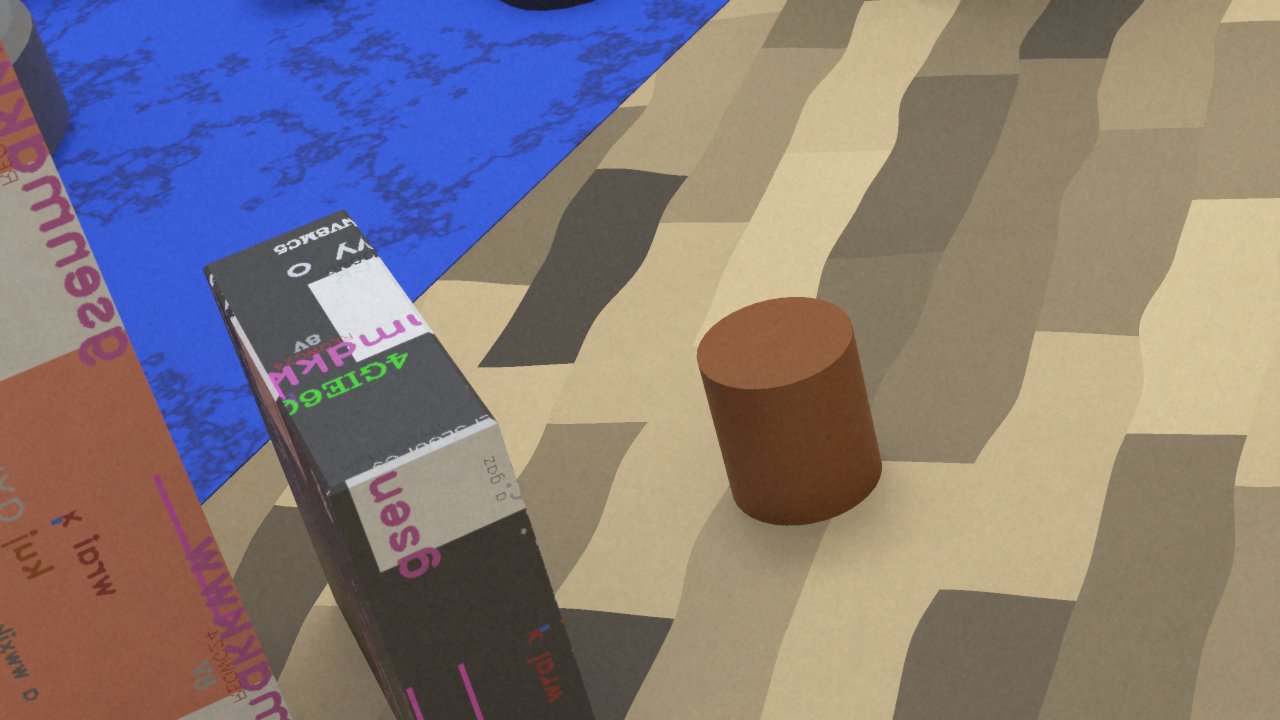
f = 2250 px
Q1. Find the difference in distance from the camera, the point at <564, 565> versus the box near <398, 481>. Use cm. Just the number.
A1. 9.2

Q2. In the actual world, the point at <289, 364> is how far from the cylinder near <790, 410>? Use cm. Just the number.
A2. 9.0

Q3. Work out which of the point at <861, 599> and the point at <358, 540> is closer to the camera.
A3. point at <358, 540>

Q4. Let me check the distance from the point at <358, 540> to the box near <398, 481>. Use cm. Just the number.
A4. 1.0

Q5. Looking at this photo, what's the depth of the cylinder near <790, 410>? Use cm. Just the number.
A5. 38.1

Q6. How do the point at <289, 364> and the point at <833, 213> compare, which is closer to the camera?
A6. point at <289, 364>

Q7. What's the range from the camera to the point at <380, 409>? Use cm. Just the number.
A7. 31.9

